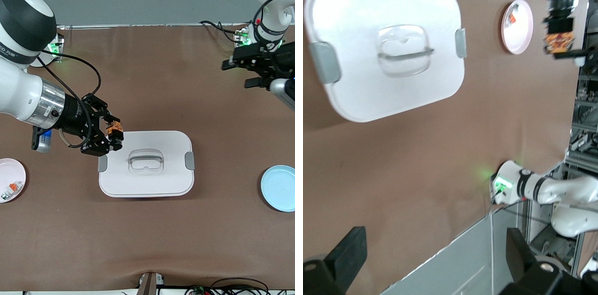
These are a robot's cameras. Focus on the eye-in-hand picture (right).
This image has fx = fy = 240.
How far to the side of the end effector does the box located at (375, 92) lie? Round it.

Probably 14 cm left.

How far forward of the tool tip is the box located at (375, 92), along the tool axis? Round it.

That'd be 31 cm.

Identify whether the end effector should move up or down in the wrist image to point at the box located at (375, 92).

Up.

